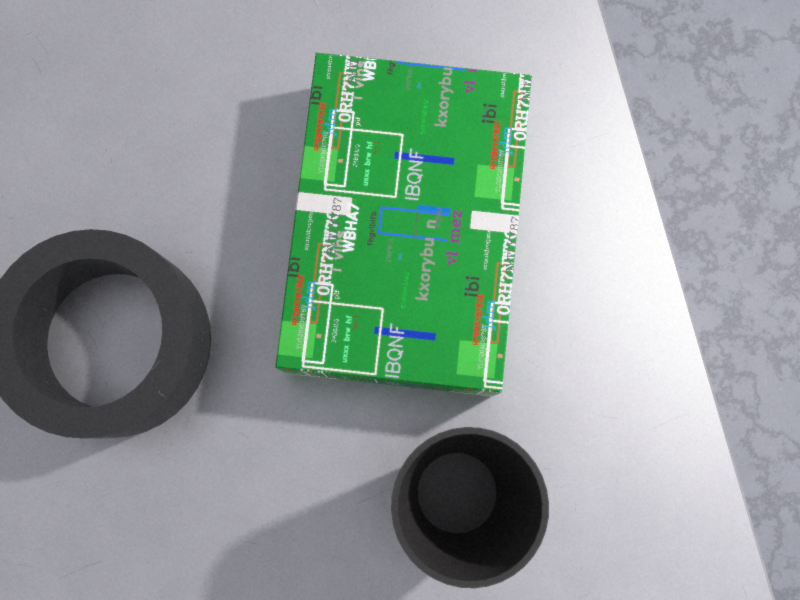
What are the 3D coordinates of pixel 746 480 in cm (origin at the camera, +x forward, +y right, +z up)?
(133.3, 48.8, -25.4)

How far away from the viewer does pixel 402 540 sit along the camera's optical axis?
41.2cm

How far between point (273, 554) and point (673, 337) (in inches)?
9.85

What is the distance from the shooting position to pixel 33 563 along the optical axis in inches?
20.10

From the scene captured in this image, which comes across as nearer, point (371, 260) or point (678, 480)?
point (371, 260)

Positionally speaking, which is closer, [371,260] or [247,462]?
[371,260]

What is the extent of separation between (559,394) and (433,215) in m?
0.125

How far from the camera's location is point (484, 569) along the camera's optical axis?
427 mm

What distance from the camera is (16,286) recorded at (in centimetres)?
48.3

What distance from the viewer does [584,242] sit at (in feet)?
1.755

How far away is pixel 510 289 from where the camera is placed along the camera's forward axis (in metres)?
0.481

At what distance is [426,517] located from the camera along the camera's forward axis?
0.510 meters

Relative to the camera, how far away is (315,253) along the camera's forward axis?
0.483 m

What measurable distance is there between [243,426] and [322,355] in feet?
0.253

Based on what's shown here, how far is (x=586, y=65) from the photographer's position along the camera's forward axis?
54.9 centimetres

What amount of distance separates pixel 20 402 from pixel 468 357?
22.6 centimetres

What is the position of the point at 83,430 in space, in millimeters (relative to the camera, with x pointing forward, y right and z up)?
(473, -158, -65)

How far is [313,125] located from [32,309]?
0.177m

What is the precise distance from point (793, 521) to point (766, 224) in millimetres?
425

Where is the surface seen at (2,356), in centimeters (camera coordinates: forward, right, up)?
(47.8, -20.1, -2.9)
